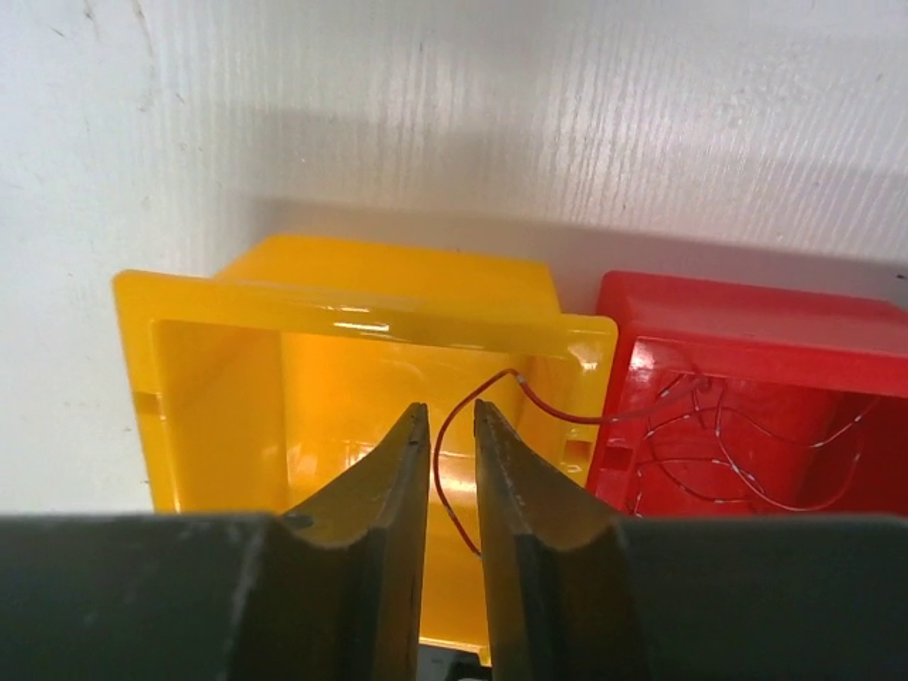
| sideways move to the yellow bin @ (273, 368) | 0.07 m left |
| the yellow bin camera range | 0.21 m |
